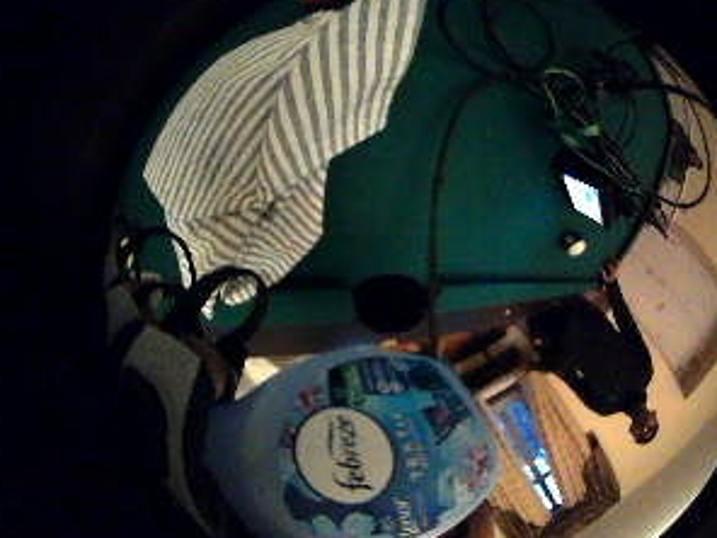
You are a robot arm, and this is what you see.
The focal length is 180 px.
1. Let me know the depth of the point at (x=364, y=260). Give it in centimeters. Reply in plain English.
Around 25.6cm.
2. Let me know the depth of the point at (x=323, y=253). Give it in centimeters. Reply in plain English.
Around 24.4cm.
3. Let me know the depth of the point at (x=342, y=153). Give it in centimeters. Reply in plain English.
Around 17.2cm.
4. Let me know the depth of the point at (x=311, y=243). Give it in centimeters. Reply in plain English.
Around 22.5cm.
